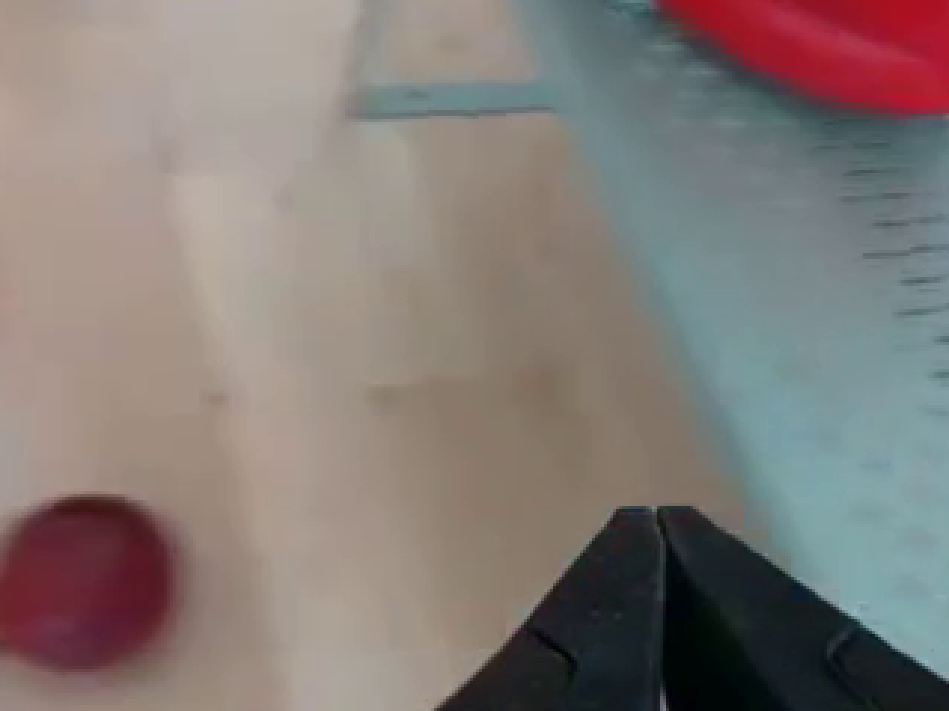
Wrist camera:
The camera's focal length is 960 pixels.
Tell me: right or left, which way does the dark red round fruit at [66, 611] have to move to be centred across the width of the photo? Right.
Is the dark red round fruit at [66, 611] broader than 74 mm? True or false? False.
